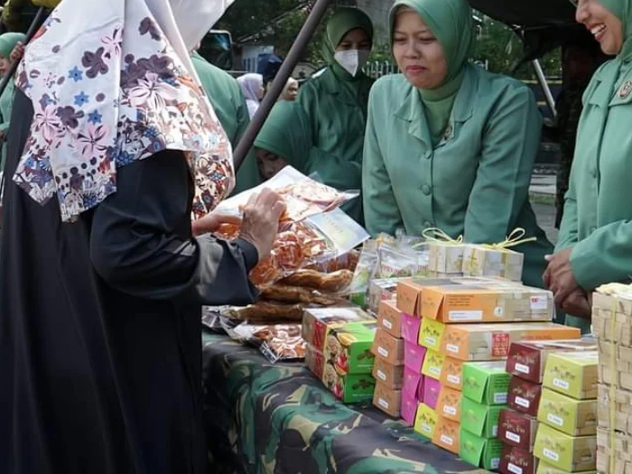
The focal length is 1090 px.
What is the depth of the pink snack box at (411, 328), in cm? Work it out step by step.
Endpoints: (411, 315), (411, 343)
True size ≈ 5.8 cm
Size in the image = 343 - 315 = 28 px
Distance = focal length * true size / size in the image = 1090 * 5.8 / 28 = 225.8 cm
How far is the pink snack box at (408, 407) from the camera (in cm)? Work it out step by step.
Endpoints: (408, 388), (404, 421)
True size ≈ 6.7 cm
Size in the image = sqrt((408 - 404)^2 + (421 - 388)^2) = 33 px
Distance = focal length * true size / size in the image = 1090 * 6.7 / 33 = 221.3 cm
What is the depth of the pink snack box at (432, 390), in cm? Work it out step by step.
Endpoints: (432, 378), (429, 406)
True size ≈ 5.5 cm
Size in the image = sqrt((432 - 429)^2 + (406 - 378)^2) = 28 px
Distance = focal length * true size / size in the image = 1090 * 5.5 / 28 = 214.1 cm
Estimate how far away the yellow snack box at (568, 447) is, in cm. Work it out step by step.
Endpoints: (533, 442), (596, 458)
True size ≈ 10.2 cm
Size in the image = sqrt((596 - 533)^2 + (458 - 442)^2) = 65 px
Distance = focal length * true size / size in the image = 1090 * 10.2 / 65 = 171.0 cm
